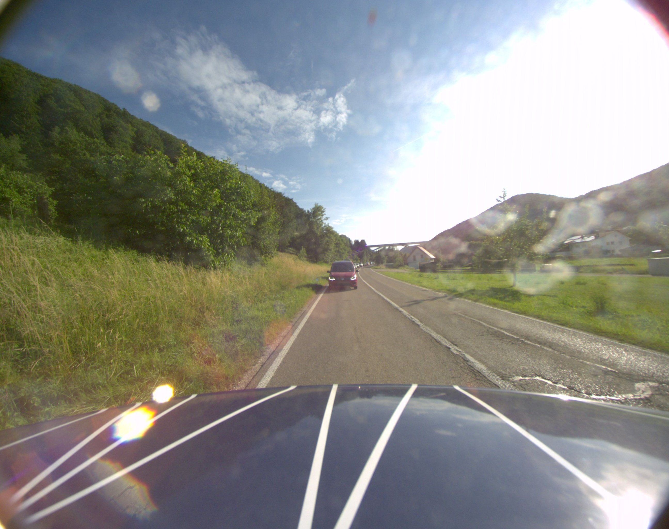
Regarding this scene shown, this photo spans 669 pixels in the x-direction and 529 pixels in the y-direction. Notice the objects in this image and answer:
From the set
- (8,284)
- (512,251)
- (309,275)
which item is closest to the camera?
(8,284)

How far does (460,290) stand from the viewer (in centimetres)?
1457

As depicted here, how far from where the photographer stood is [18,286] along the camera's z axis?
169 inches

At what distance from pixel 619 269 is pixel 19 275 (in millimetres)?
56849

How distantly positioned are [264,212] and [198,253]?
10.5 meters

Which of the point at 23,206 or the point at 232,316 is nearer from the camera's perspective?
the point at 232,316

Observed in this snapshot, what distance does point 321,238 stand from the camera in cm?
5191

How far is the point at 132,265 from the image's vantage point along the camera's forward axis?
25.2 feet

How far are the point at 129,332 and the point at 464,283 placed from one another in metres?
20.4

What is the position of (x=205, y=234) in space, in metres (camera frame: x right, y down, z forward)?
(-6.33, -1.58, 11.45)

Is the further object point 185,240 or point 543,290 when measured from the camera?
point 543,290

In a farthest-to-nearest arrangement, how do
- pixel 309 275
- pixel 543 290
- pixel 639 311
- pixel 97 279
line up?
pixel 309 275, pixel 543 290, pixel 639 311, pixel 97 279

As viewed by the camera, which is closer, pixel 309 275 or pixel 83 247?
pixel 83 247

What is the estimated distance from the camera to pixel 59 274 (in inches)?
200

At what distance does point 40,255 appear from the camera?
5825mm

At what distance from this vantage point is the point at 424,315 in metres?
7.22

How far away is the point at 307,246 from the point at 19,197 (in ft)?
120

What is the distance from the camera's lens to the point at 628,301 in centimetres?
1117

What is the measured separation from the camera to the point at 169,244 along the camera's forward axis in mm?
10063

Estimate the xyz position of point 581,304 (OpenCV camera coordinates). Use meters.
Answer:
(10.19, 1.56, 9.76)

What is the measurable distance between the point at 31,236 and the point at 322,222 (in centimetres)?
4442

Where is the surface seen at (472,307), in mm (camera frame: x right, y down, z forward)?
(4748, 1391, 8163)

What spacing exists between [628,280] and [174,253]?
112 ft
